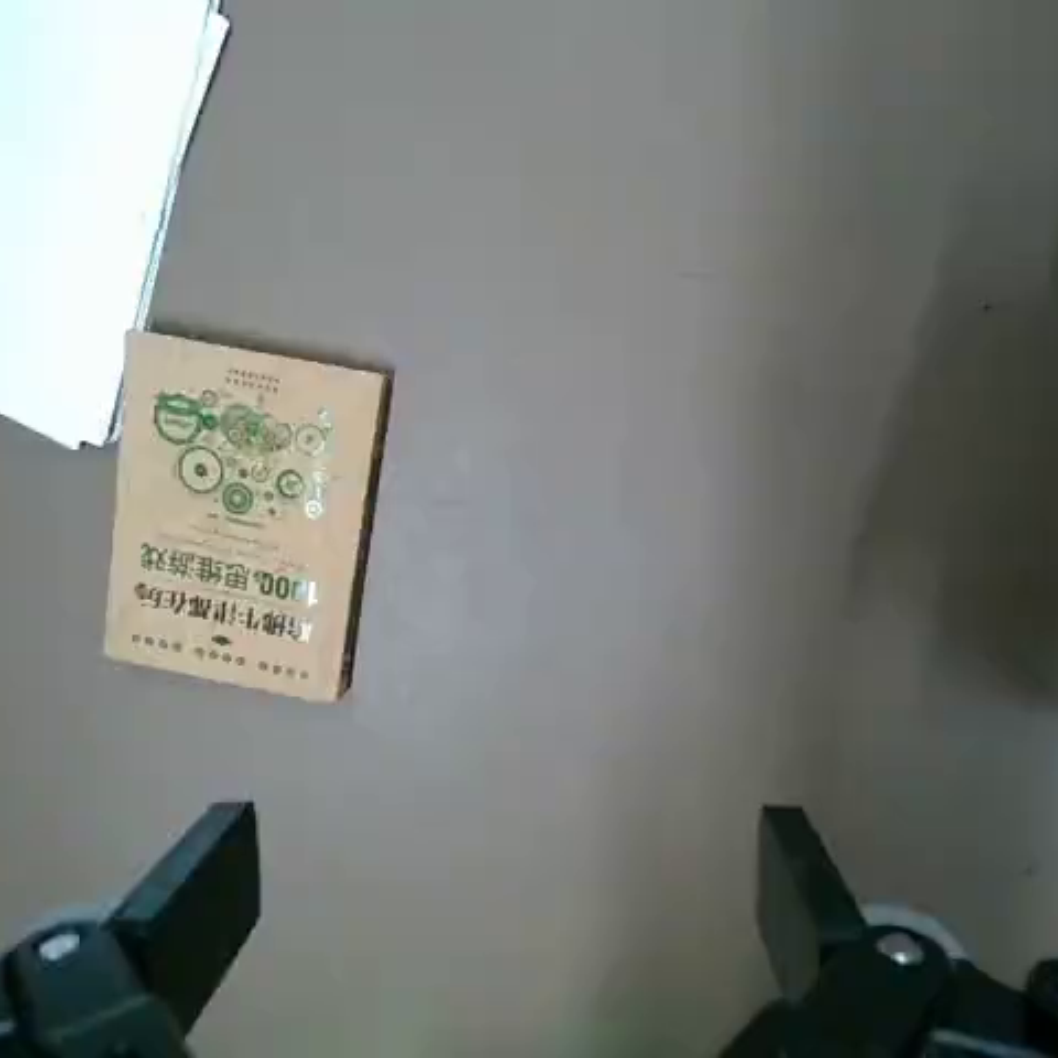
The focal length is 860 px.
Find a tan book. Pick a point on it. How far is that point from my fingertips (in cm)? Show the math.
Where the fingertips would meet: at (514, 818), depth ≈ 15.6 cm
Tan book: at (250, 450), depth ≈ 56.3 cm
Forward = object depth − fingertip depth = 56.3 − 15.6 = 40.7 cm
Right of the fingertips ≈ -19.6 cm
Down from the fingertips ≈ -11.0 cm
Distance = √(forward² + right² + down²) = √(40.7² + (-19.6)² + (-11.0)²) = 46.5 cm
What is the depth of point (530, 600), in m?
0.59
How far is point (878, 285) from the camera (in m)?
0.54
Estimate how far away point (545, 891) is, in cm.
63.0
